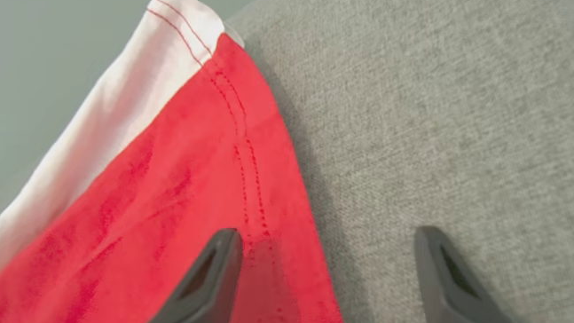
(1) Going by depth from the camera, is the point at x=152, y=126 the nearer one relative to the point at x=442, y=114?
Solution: no
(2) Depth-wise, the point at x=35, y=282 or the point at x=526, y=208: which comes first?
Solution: point at x=526, y=208
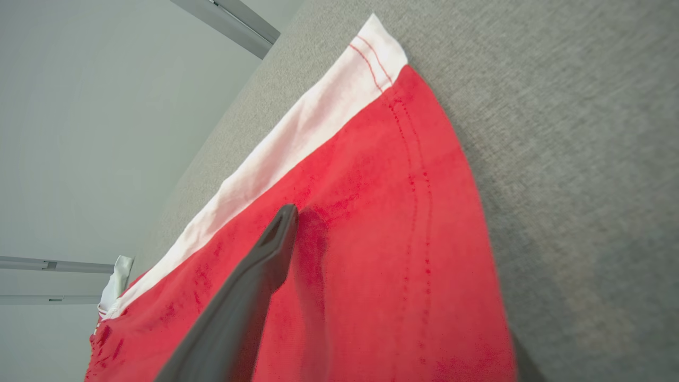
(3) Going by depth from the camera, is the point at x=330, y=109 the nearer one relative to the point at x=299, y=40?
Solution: yes
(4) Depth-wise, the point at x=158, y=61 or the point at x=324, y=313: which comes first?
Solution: point at x=324, y=313
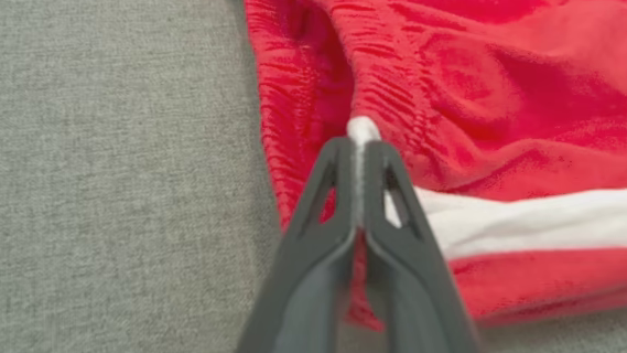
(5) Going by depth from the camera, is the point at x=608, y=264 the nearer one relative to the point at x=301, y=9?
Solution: yes
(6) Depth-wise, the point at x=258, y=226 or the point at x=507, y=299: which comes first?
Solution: point at x=507, y=299
